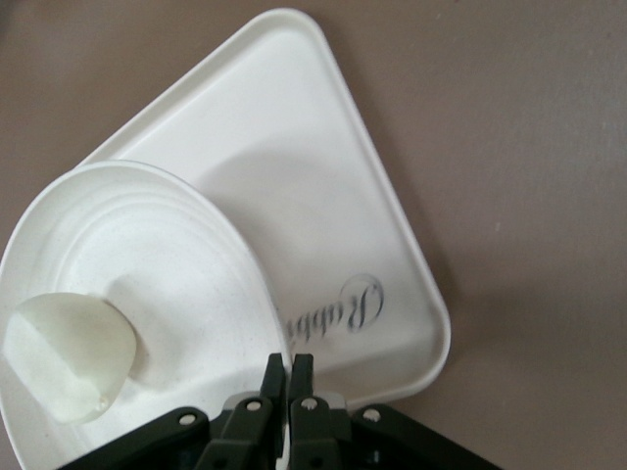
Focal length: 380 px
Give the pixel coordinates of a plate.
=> <148, 274>
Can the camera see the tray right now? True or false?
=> true
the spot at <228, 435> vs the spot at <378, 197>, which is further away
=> the spot at <378, 197>
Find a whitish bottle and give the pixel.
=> This photo doesn't show any whitish bottle.
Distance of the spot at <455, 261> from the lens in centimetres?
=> 18.5 cm
